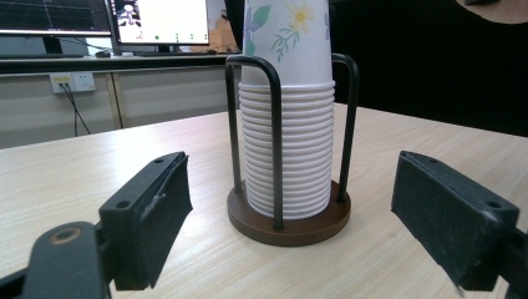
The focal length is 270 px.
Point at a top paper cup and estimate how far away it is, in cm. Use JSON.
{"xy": [287, 25], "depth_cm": 16.6}
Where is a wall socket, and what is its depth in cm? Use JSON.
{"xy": [80, 81], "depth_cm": 128.6}
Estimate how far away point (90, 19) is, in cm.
153.0
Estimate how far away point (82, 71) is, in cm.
125.2
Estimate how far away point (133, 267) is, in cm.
6.3
